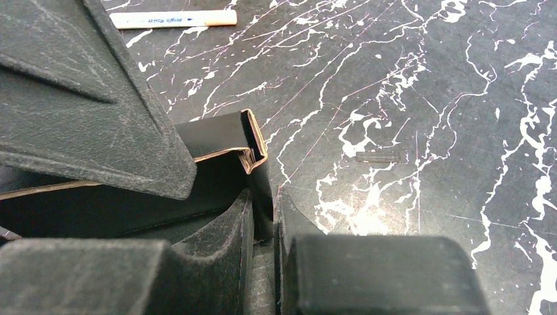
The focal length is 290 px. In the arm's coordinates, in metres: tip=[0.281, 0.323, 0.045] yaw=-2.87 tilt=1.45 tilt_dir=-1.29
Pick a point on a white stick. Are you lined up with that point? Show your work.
White stick: at (180, 19)
Spot straight below the gripper: (264, 194)
Error right in the image ≈ -0.084 m
Error up in the image ≈ 0.191 m
Image right, in the arm's axes = (cos(yaw), sin(yaw)) = (cos(-2.87), sin(-2.87)) = (-0.963, -0.268)
Image up, in the arm's axes = (-sin(yaw), cos(yaw)) = (0.268, -0.963)
Move = error right × image right + error up × image up = -0.084 × (-0.963, -0.268) + 0.191 × (0.268, -0.963) = (0.132, -0.161) m
New position = tip + move = (0.281, 0.323) + (0.132, -0.161) = (0.413, 0.162) m
Distance to move = √(0.132² + (-0.161)²) = 0.208 m
Lined up (within 0.02 m)? 0.208 ≥ 0.02, so no
